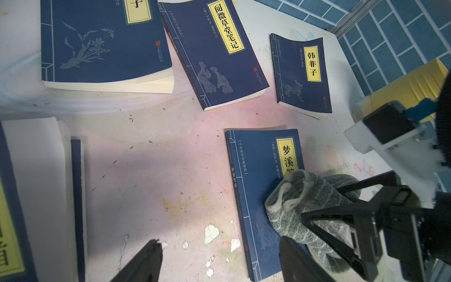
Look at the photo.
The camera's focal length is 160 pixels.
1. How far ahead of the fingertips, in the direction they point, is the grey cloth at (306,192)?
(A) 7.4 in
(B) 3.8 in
(B) 3.8 in
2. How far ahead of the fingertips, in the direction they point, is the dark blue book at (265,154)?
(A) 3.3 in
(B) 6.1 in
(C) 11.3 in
(B) 6.1 in
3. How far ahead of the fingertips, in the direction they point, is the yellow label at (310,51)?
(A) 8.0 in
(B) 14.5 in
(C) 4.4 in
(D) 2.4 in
(B) 14.5 in
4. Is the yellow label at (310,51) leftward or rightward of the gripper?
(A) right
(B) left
(A) right
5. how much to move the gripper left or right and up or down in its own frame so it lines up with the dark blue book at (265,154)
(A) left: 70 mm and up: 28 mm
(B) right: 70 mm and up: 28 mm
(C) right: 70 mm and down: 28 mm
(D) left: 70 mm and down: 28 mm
(C) right: 70 mm and down: 28 mm
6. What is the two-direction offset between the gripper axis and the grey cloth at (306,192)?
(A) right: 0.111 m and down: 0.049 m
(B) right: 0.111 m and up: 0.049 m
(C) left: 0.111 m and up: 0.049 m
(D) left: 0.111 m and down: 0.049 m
(A) right: 0.111 m and down: 0.049 m
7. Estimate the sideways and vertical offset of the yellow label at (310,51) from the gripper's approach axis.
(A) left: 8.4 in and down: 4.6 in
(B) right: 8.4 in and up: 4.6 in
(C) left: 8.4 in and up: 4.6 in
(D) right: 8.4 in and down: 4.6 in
(B) right: 8.4 in and up: 4.6 in
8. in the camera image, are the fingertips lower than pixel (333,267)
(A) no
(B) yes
(A) no
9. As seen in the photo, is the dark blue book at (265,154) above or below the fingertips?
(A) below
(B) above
(B) above
